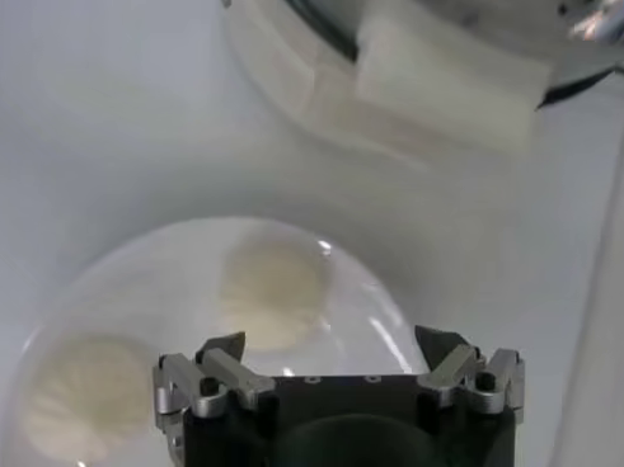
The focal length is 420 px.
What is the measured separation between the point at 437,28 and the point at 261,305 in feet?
0.771

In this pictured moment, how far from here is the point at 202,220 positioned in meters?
0.307

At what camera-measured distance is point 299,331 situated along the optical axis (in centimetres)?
33.9

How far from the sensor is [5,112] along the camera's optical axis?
0.307m

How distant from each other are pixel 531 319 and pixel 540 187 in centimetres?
12.8

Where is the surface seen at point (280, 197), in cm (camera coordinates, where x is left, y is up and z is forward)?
(2.6, 3.0, 34.9)

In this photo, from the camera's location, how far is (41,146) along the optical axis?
311mm

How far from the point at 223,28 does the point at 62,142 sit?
0.155m

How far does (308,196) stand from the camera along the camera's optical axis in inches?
13.94

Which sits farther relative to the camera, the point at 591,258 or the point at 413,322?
the point at 591,258

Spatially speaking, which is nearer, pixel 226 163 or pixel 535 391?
pixel 226 163

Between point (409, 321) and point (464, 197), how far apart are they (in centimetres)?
12.5

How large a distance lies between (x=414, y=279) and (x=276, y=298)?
126 mm

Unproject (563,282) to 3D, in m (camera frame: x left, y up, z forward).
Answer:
(-0.247, -0.048, 0.407)

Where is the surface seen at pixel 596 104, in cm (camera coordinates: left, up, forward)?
(-29.2, 13.2, 42.7)

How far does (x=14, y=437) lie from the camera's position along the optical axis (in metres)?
0.287

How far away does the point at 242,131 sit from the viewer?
0.344m

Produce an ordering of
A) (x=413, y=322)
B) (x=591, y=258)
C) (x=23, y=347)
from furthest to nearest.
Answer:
(x=591, y=258)
(x=413, y=322)
(x=23, y=347)

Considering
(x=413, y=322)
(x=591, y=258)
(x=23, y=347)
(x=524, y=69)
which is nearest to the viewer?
(x=524, y=69)

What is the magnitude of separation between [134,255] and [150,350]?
0.074 meters

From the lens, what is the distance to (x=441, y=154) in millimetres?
384

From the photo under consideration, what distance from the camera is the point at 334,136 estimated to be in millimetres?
359

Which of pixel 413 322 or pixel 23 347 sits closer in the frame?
pixel 23 347
